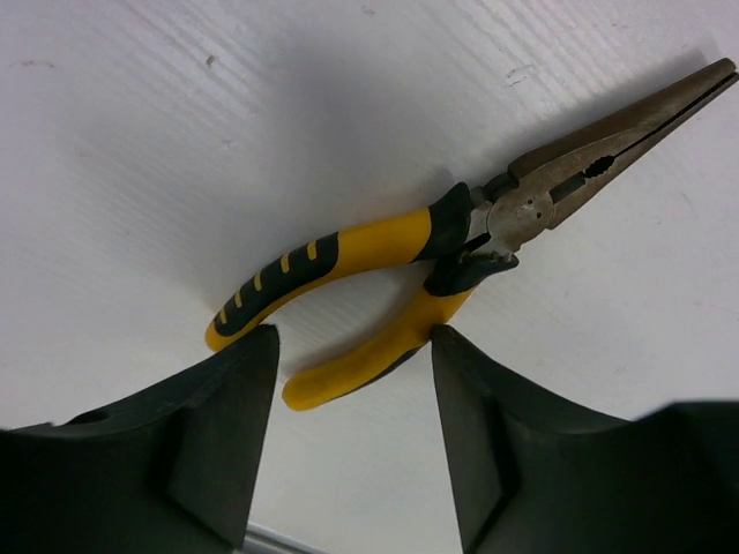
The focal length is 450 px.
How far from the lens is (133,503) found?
0.211 feet

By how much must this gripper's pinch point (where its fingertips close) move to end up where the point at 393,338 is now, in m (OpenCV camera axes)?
(0.013, 0.002, 0.005)

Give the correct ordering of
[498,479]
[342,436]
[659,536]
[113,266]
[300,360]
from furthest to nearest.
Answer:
1. [342,436]
2. [300,360]
3. [113,266]
4. [498,479]
5. [659,536]

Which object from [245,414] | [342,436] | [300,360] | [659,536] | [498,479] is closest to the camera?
[659,536]

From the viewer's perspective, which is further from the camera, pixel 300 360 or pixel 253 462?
pixel 300 360

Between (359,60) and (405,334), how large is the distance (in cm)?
8.4

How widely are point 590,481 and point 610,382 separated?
0.488 feet

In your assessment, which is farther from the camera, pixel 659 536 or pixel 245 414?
pixel 245 414

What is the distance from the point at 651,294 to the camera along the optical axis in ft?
0.515

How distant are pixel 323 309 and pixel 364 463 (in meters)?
0.090

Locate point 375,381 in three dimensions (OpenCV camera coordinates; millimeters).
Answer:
(1, 38, 178)

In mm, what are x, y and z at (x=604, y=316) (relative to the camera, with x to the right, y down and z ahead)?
(84, 12, 162)

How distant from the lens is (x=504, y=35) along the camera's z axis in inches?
4.45

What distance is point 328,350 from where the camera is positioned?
168mm

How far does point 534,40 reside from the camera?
0.373 ft

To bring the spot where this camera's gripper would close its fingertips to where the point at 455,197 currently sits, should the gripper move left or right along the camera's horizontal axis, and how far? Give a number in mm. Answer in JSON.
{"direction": "right", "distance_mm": 29}

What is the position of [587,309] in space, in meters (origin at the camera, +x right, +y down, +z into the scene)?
(0.077, 0.009, 0.160)

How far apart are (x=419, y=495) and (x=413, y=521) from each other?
23mm

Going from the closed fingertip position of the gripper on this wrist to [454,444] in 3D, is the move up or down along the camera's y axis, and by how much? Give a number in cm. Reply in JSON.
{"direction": "down", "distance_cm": 2.7}

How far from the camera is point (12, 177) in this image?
0.433 ft

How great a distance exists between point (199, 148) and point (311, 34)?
0.044 m

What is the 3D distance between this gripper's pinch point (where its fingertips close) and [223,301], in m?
0.048

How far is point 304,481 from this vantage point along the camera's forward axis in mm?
215

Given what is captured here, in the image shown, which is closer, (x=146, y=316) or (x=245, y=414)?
(x=245, y=414)

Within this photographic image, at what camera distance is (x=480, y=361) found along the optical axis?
106mm

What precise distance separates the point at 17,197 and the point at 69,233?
17mm

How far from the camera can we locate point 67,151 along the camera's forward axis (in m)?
0.128
